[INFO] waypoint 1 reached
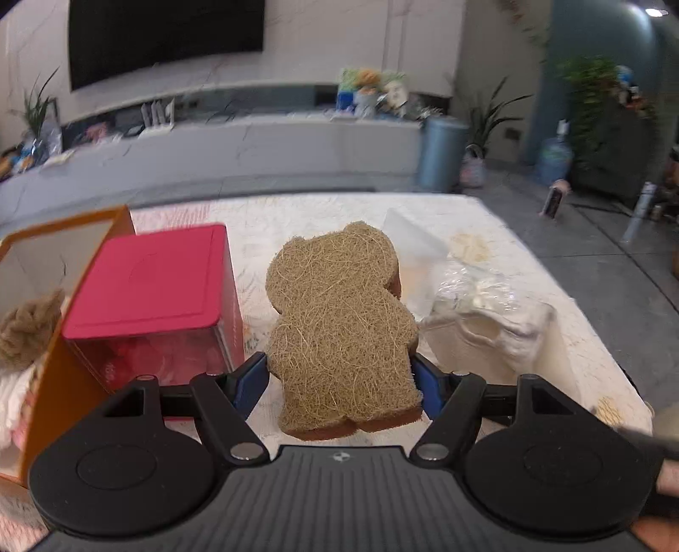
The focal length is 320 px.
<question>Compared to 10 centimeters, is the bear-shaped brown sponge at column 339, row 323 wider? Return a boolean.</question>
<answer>False</answer>
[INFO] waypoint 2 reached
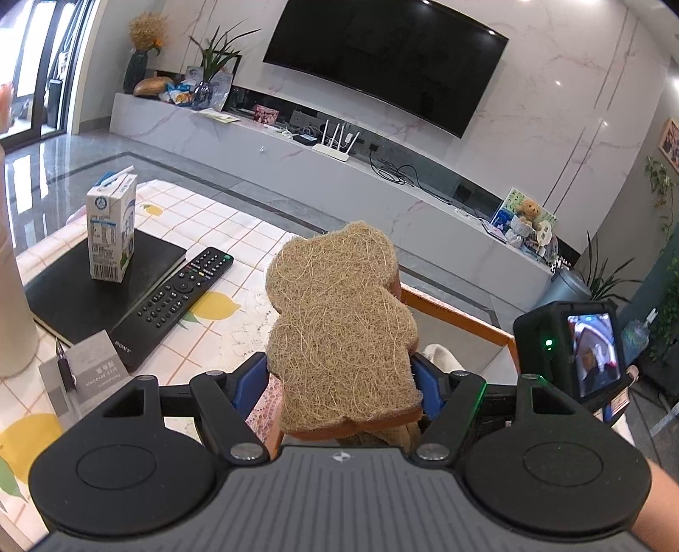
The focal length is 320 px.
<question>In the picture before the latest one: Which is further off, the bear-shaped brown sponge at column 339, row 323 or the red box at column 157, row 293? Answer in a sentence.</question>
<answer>Between the bear-shaped brown sponge at column 339, row 323 and the red box at column 157, row 293, the greater distance from the camera belongs to the red box.</answer>
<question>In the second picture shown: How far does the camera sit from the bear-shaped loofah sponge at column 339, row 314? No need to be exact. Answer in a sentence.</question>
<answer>The scene depth at the bear-shaped loofah sponge at column 339, row 314 is 13 centimeters.</answer>
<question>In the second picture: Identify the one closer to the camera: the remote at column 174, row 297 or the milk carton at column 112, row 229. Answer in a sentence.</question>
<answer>Of the remote at column 174, row 297 and the milk carton at column 112, row 229, nearest the camera position is the milk carton.</answer>
